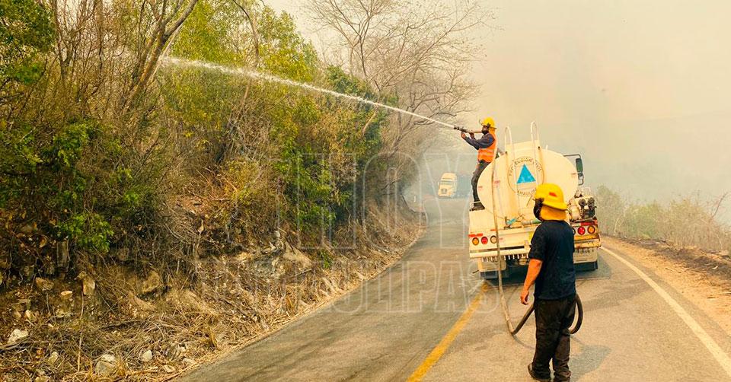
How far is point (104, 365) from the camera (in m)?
6.281
